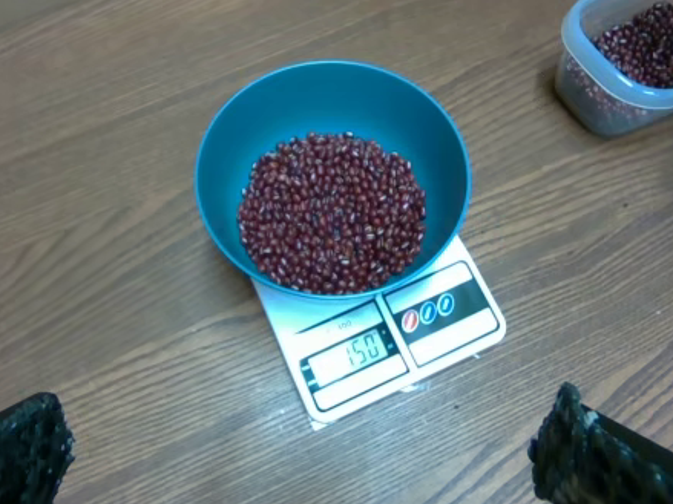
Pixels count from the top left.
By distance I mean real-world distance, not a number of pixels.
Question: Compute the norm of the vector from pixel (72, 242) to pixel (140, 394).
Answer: 5.4 inches.

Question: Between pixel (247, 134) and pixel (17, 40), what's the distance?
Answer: 12.2 inches.

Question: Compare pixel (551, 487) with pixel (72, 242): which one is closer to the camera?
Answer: Pixel (551, 487).

